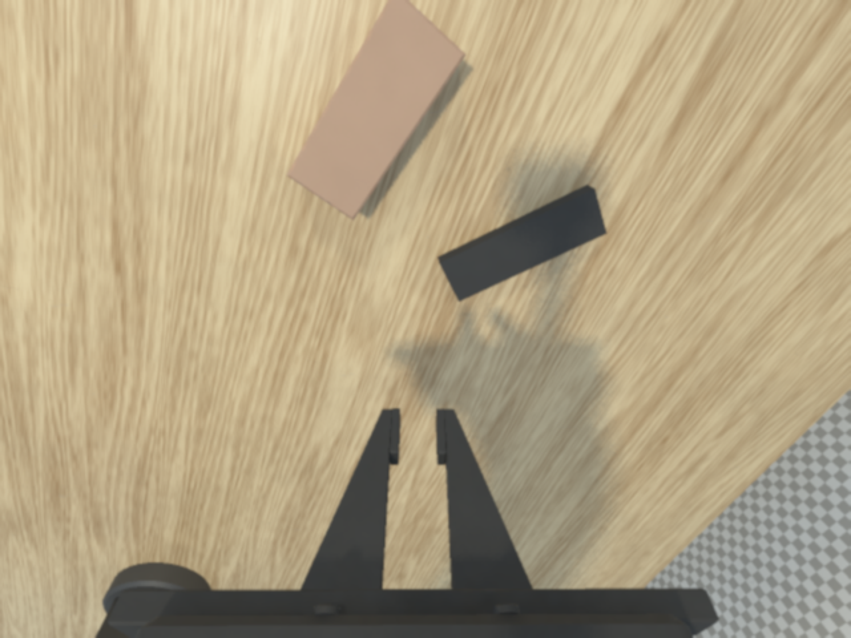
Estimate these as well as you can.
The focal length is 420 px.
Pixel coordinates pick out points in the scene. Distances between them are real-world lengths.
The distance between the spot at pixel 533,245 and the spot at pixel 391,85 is 12.2 centimeters.
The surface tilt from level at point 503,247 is 0 degrees.
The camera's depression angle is 60 degrees.
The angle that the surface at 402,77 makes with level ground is 0 degrees.
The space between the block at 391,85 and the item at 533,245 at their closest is 5.8 centimeters.
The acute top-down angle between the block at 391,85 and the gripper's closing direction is 54 degrees.
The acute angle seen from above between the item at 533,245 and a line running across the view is 26 degrees.
